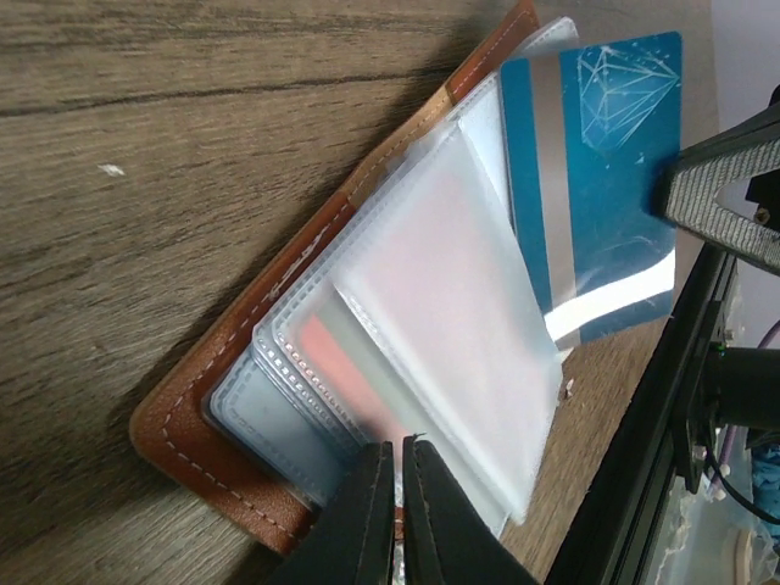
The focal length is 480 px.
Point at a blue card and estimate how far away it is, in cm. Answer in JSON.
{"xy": [591, 112], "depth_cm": 12.8}
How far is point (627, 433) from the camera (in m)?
0.275
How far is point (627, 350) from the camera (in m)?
0.254
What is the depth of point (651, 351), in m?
0.294
